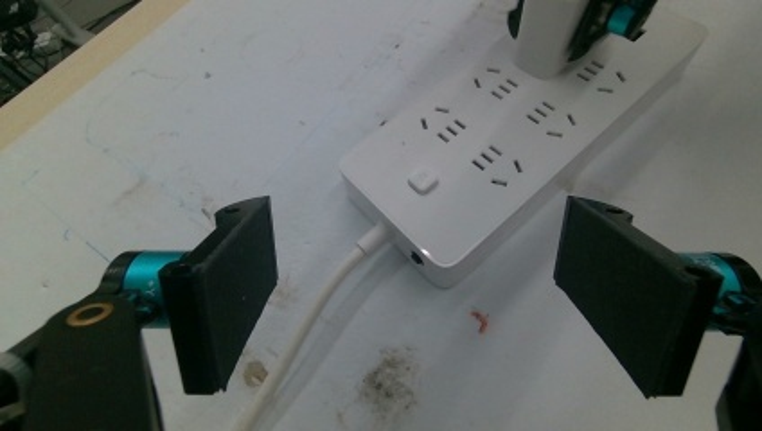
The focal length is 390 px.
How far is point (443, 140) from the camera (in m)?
0.209
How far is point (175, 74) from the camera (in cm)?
31.1
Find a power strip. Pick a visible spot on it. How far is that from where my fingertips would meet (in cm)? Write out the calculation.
Where the fingertips would meet: pixel (414, 241), depth ≈ 11.4 cm
Power strip: pixel (451, 173), depth ≈ 19.9 cm
Forward = object depth - fingertip depth = 19.9 - 11.4 = 8.5 cm
Right of the fingertips ≈ 2.6 cm
Down from the fingertips ≈ -2.9 cm
Total distance = √(forward² + right² + down²) = √(8.5² + 2.6² + (-2.9)²) = 9.3 cm
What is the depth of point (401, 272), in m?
0.208
